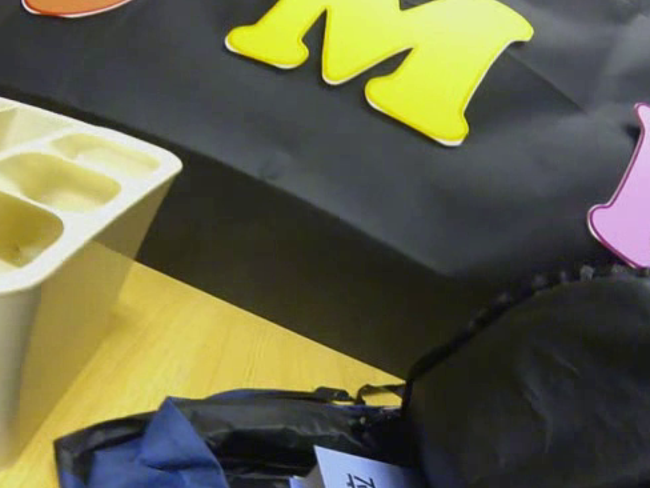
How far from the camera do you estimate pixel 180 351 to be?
425mm

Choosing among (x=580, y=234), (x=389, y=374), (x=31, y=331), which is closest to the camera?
(x=31, y=331)

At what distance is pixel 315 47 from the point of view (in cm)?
53.8

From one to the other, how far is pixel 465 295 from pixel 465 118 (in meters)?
0.29

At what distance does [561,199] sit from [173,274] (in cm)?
57.5

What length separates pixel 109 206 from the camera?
0.758 feet

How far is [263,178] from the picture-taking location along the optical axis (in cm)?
55.1

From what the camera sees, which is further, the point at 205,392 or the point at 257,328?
the point at 257,328

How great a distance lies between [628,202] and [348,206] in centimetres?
42.3

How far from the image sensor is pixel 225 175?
54.3 centimetres

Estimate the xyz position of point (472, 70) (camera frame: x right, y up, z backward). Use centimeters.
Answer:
(20.3, 29.9, -54.2)

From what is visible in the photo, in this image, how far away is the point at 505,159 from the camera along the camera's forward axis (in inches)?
22.03

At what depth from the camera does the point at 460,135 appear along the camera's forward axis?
1.825 ft

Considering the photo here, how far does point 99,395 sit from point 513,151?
0.61 metres

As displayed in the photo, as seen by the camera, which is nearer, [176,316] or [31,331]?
[31,331]

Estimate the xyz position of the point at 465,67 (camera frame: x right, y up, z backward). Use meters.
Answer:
(0.193, 0.302, -0.542)

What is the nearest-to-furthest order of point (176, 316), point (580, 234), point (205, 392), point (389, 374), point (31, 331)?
point (31, 331), point (205, 392), point (176, 316), point (580, 234), point (389, 374)

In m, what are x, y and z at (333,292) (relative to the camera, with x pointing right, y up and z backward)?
(0.012, -0.078, -0.595)

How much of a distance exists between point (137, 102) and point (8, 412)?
19.05 inches

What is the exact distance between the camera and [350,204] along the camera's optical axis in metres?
0.56

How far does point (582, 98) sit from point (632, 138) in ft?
0.34

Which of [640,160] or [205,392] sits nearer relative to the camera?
[205,392]

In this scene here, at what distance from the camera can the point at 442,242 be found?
0.57 meters
